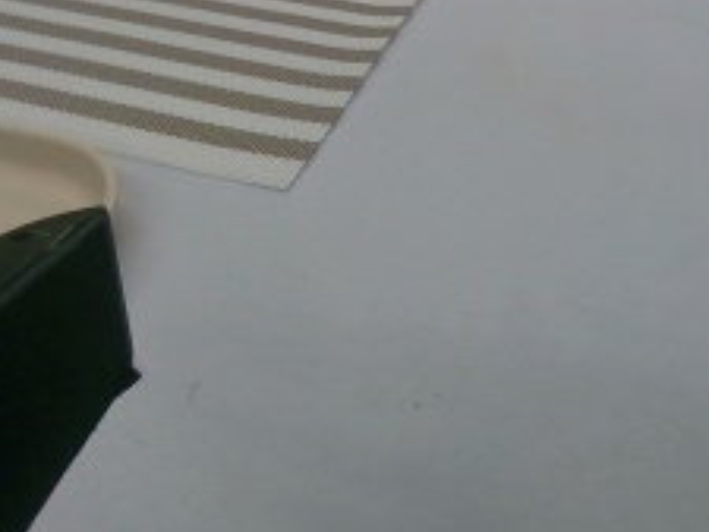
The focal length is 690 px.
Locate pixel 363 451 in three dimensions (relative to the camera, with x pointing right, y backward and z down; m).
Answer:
(0.002, -0.147, 0.039)

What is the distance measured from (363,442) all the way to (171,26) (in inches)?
8.35

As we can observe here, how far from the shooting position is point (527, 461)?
5.66 inches

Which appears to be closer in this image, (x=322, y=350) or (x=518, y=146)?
(x=322, y=350)

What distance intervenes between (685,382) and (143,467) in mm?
123

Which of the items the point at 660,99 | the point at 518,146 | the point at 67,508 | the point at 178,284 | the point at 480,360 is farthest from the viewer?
the point at 660,99

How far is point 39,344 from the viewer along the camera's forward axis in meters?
0.074

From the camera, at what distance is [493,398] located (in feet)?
0.510

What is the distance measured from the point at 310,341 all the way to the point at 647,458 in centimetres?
8.1

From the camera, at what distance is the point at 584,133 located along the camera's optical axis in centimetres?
23.3

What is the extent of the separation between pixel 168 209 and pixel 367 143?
2.68 inches

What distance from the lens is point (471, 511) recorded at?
5.37 inches

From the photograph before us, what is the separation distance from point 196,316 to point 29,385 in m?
0.104

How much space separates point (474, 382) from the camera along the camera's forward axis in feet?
0.522

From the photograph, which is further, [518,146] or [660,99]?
[660,99]

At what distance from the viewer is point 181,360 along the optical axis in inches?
6.55

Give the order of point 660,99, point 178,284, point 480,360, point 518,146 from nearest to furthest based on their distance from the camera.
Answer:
point 480,360 < point 178,284 < point 518,146 < point 660,99

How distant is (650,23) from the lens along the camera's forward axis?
298 mm

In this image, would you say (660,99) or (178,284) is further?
(660,99)

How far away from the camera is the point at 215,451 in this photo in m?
0.149

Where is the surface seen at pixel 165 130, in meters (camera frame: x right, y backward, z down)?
(-0.063, -0.234, -0.046)

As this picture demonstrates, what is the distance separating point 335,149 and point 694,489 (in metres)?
0.145

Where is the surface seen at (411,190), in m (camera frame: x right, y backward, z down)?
(0.018, -0.211, -0.023)
